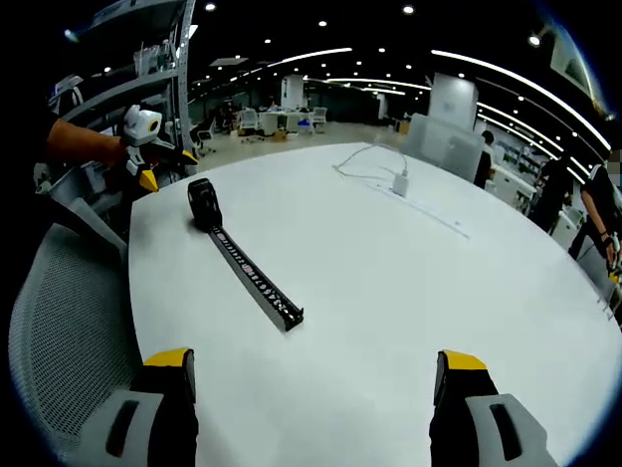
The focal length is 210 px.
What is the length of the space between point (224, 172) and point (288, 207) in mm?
296

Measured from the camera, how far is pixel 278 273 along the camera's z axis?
0.263 metres

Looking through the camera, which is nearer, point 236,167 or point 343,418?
point 343,418

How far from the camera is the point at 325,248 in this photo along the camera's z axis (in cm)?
30.3

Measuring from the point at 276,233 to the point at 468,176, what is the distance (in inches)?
36.19

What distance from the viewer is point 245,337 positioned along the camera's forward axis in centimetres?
19.0

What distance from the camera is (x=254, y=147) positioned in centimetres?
344.8

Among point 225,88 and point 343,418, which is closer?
point 343,418

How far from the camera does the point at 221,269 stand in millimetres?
265

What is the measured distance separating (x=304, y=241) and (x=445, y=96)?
4831 mm

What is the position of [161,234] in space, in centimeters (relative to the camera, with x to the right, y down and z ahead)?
(-28.3, -0.4, 32.8)

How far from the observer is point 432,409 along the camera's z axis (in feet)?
0.392

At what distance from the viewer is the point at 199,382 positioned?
142 mm

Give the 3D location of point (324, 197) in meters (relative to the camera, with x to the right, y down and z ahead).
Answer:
(0.028, -0.073, 0.426)

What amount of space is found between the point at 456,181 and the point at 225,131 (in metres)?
5.432

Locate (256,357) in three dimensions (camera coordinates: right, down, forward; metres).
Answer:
(-0.054, 0.118, 0.172)

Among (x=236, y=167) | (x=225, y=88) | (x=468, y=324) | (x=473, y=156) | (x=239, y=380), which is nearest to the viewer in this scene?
(x=239, y=380)

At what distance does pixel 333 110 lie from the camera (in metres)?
5.135

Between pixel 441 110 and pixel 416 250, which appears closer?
pixel 416 250

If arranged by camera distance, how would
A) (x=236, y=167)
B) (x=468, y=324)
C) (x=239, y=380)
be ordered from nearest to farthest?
1. (x=239, y=380)
2. (x=468, y=324)
3. (x=236, y=167)

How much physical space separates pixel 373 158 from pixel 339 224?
444mm

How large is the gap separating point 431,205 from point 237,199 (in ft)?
1.419

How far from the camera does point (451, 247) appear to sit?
0.313m
